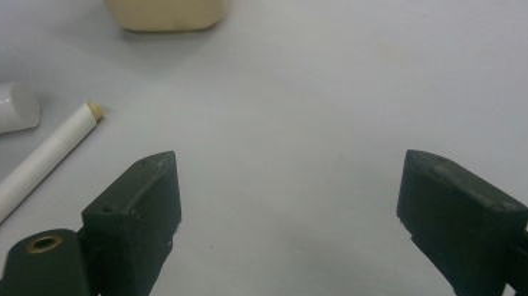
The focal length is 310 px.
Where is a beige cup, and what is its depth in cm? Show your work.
Pixel: (156, 16)
Edge pixels: (112, 15), (223, 15)
Size in pixels = 223 - 112 = 111 px
Actual size: about 7.4 cm
Depth = focal length * actual size / size in pixels = 310 * 7.4 / 111 = 20.7 cm
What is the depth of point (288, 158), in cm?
17.0
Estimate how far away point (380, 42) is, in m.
0.218
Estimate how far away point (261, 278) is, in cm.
13.8
